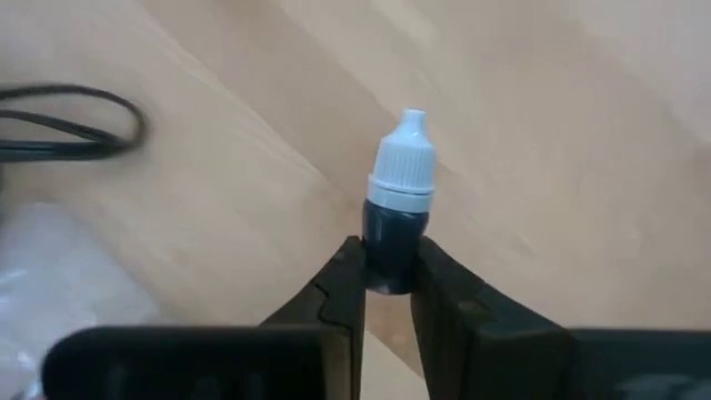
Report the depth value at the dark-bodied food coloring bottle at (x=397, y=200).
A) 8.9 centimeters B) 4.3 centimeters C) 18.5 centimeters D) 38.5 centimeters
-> A) 8.9 centimeters
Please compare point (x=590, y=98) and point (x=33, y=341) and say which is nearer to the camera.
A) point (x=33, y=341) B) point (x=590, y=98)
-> B) point (x=590, y=98)
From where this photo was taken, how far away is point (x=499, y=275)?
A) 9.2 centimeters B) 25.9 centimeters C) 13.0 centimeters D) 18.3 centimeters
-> D) 18.3 centimeters
